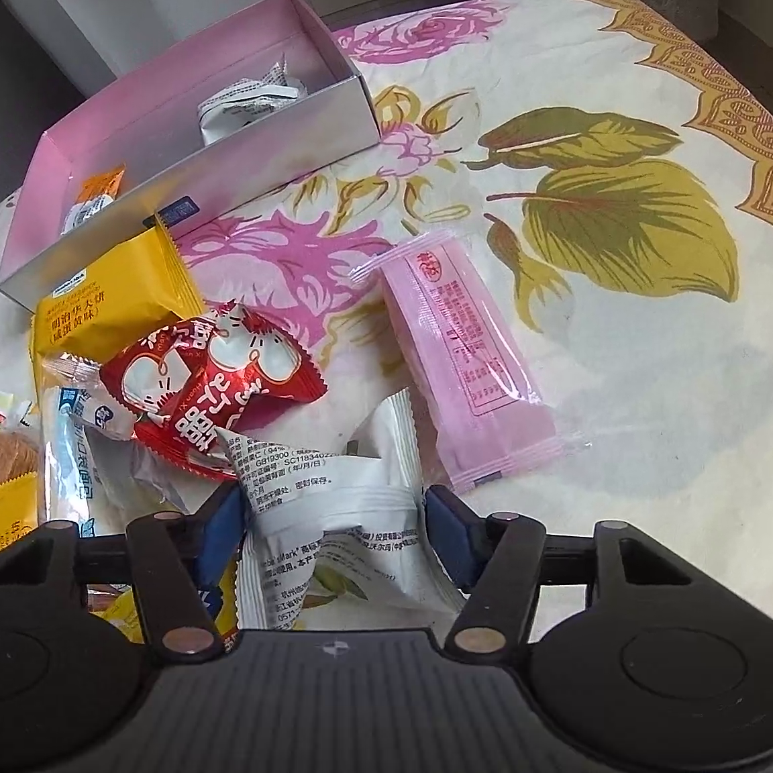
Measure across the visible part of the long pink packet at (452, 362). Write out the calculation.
Physical span ~ 3.6 cm
Edges: (416, 380), (510, 334)
Span in the image = sqrt((510 - 416)**2 + (380 - 334)**2) = 105 px
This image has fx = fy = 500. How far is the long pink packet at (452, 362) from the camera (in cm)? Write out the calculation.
Distance = focal length * physical span / span in the image = 500 * 3.6 / 105 = 17.1 cm
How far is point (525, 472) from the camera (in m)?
0.163
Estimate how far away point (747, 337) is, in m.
0.149
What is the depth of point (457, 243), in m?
0.188
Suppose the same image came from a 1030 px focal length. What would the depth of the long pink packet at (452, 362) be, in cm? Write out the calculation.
Distance = focal length * physical span / span in the image = 1030 * 3.6 / 105 = 35.3 cm
